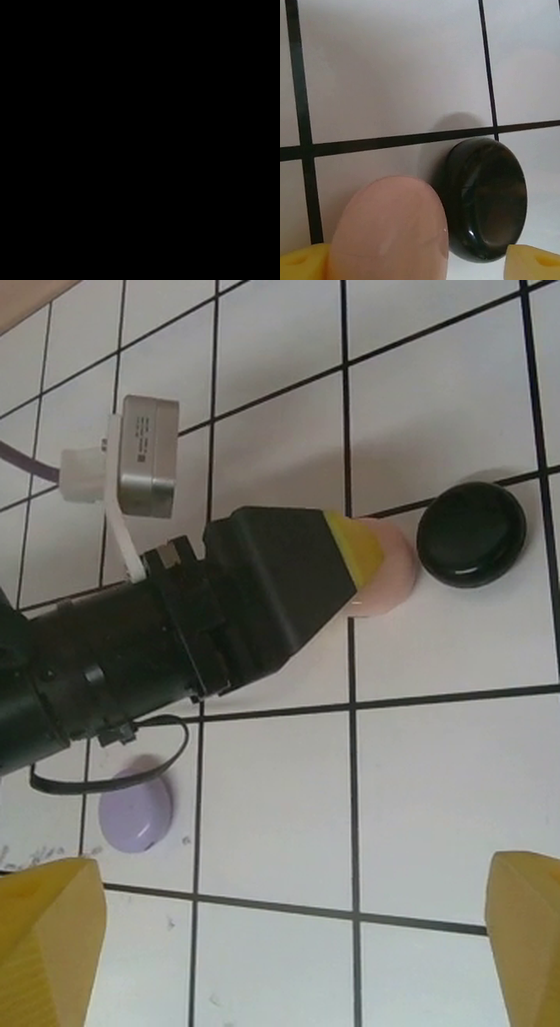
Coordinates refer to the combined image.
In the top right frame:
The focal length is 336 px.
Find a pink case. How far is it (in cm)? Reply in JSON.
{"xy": [388, 267], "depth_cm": 7.9}
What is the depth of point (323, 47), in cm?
10.5
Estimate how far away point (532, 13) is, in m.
0.21
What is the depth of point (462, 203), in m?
0.12
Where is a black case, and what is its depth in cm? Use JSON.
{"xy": [486, 200], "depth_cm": 12.5}
